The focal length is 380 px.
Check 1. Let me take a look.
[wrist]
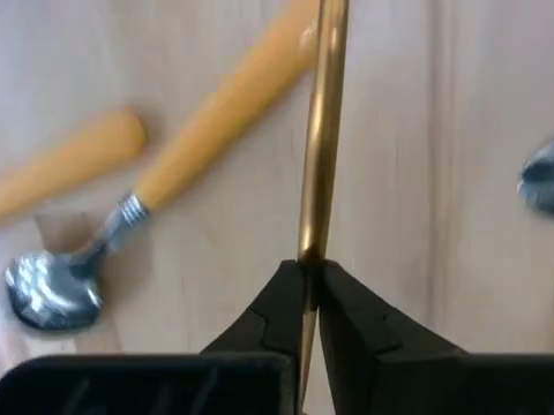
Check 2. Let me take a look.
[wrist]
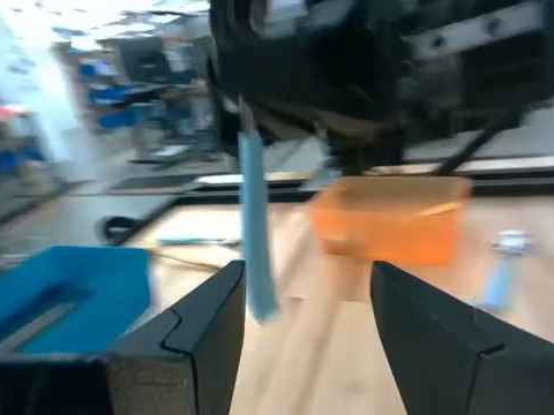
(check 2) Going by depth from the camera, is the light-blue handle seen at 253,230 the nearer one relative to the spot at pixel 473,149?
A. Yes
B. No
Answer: A. Yes
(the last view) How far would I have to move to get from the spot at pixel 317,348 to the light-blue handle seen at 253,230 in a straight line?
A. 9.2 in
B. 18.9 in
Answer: A. 9.2 in
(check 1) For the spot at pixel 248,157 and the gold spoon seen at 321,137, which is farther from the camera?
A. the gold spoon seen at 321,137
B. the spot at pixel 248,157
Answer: B. the spot at pixel 248,157
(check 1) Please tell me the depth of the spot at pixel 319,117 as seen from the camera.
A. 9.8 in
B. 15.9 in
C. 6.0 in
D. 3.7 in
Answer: D. 3.7 in
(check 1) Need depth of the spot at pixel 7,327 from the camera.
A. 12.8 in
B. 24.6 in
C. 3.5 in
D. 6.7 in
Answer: D. 6.7 in
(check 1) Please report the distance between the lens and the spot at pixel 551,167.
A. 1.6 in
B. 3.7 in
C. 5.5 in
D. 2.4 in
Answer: C. 5.5 in
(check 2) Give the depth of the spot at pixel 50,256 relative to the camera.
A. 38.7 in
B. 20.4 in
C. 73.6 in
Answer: B. 20.4 in
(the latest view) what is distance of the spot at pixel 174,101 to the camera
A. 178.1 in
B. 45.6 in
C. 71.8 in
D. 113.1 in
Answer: A. 178.1 in
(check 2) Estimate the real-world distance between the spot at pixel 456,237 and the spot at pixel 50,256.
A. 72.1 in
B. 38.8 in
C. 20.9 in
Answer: C. 20.9 in
